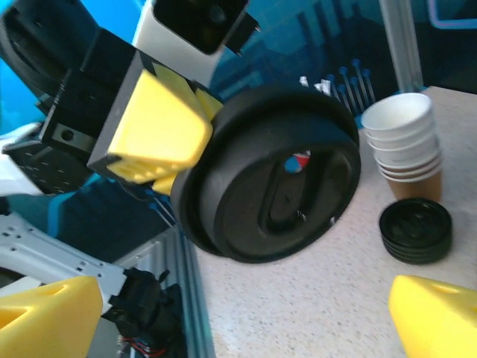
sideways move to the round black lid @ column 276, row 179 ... 1.2 centimeters right
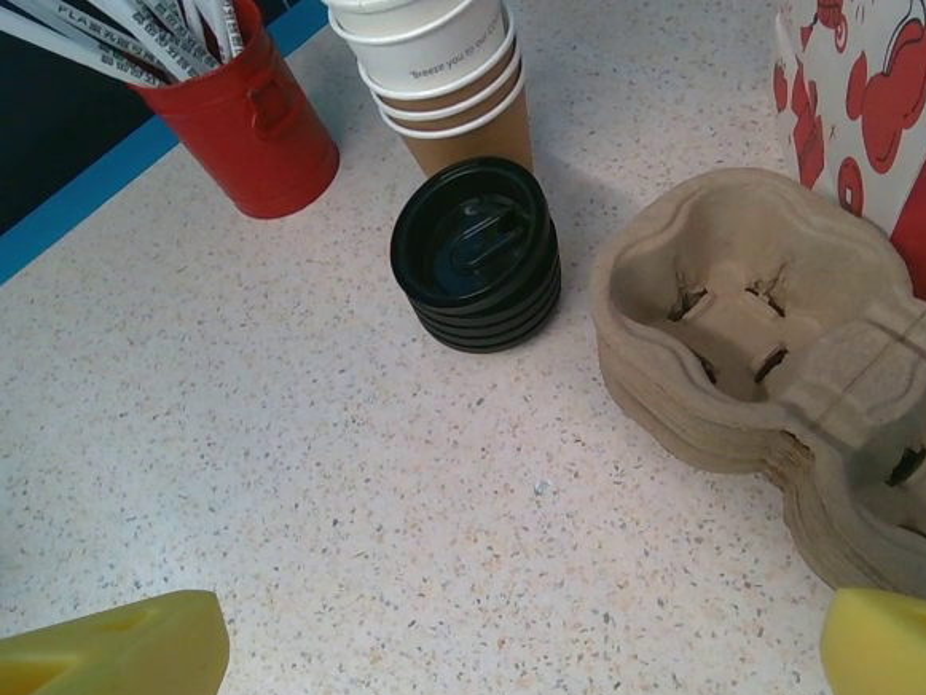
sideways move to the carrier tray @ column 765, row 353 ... 10.6 centimeters right
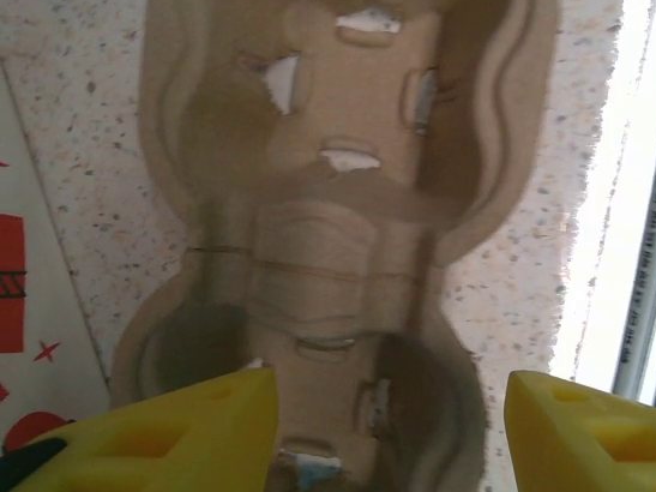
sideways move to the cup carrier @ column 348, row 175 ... 1.4 centimeters left
